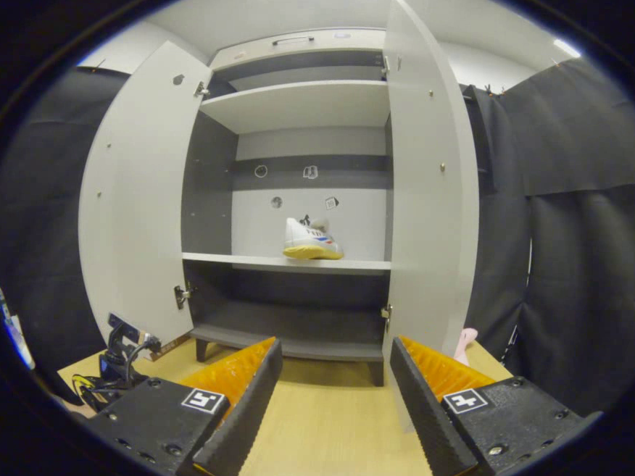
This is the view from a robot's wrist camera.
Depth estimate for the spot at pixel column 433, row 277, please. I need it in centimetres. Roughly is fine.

19

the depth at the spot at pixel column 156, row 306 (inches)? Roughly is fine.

15

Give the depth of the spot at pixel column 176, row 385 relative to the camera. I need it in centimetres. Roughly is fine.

6

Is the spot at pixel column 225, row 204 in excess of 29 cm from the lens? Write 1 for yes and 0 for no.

1

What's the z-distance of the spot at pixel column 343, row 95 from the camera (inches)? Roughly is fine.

19

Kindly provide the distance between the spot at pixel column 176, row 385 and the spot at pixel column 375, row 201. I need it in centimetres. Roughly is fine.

66

